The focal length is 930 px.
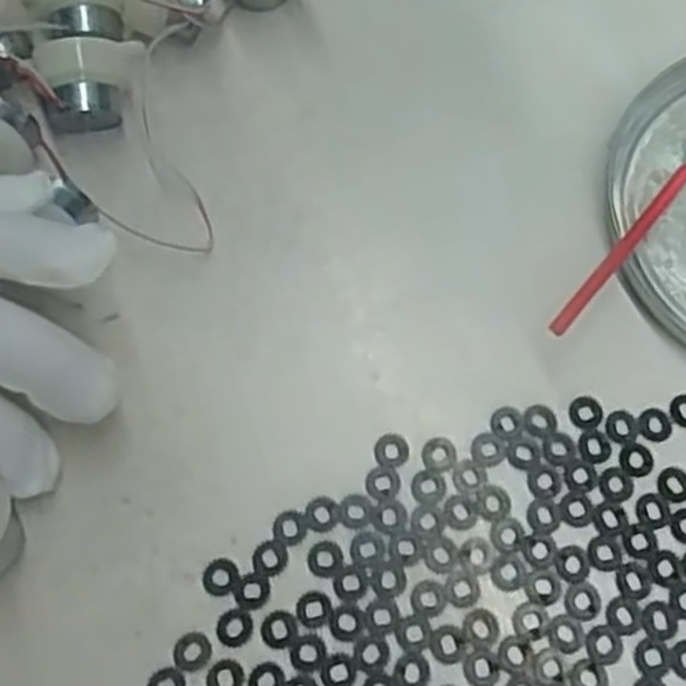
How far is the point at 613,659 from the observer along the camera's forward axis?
272 millimetres

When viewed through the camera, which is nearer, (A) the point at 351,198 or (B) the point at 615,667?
(B) the point at 615,667

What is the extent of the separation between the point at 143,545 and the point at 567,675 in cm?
12.8

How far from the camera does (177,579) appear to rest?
0.286m

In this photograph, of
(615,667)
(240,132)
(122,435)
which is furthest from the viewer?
(240,132)

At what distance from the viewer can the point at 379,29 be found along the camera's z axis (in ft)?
1.153

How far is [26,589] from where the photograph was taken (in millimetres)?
282

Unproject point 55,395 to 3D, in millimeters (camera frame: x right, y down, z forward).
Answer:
(-80, 14, 270)

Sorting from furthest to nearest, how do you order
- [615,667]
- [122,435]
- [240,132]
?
[240,132]
[122,435]
[615,667]

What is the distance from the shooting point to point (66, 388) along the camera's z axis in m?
0.269

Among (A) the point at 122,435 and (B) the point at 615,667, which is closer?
(B) the point at 615,667

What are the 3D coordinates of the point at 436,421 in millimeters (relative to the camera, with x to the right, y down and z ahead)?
(30, 24, 297)

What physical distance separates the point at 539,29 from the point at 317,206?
0.365 feet

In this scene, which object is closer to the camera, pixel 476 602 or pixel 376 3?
pixel 476 602

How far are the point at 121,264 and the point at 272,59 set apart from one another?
9.9cm

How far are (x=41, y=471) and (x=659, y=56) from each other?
25.0 centimetres

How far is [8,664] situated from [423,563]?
4.66 inches

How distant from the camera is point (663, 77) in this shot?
0.326 metres

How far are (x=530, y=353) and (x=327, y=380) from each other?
0.219ft

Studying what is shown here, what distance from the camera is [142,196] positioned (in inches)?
12.95

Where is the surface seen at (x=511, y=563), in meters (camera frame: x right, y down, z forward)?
(0.050, 0.064, 0.282)

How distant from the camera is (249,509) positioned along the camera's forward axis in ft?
0.953

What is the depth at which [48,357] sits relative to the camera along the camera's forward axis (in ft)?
0.875
